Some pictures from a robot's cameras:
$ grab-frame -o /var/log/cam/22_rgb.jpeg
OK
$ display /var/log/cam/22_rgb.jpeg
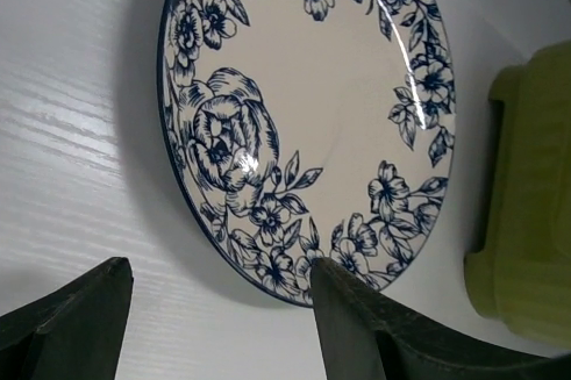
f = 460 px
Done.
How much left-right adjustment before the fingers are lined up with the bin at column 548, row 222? 22.3 cm right
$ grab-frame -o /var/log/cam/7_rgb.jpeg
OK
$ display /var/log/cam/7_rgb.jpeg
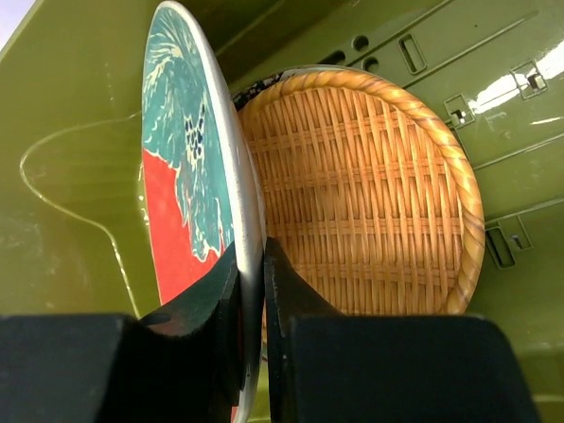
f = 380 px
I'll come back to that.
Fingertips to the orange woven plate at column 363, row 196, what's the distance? 9.3 cm
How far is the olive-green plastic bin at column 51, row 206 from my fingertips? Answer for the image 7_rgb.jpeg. 21.8 cm
